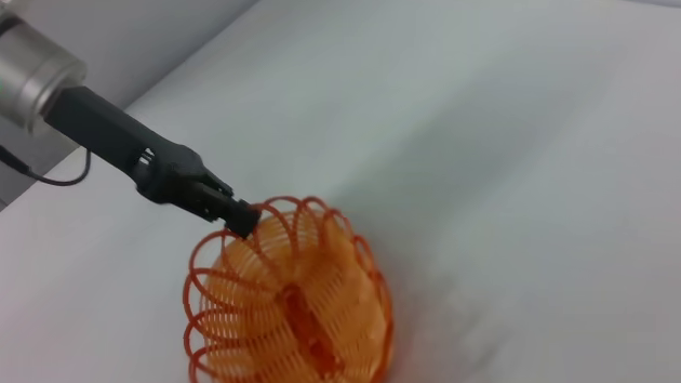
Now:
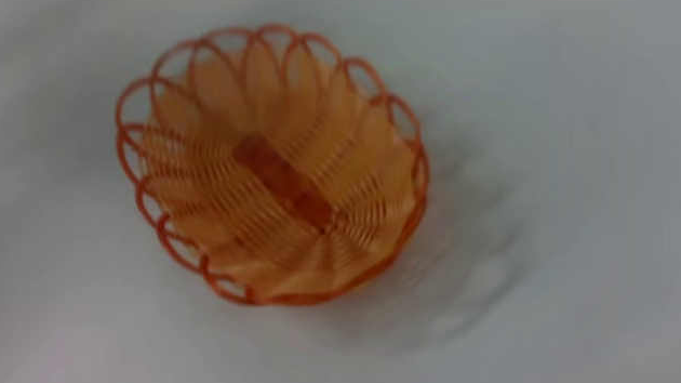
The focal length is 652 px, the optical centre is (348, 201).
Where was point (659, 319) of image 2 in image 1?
out of view
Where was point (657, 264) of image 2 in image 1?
out of view
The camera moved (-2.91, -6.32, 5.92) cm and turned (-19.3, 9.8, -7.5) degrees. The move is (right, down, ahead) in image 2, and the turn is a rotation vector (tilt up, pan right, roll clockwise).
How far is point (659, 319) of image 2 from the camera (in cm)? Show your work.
In image 1: out of view, so can't triangulate
Depth by eye ≈ 28.3 cm
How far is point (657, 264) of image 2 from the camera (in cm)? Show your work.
In image 1: out of view, so can't triangulate
Depth by eye ≈ 29.3 cm
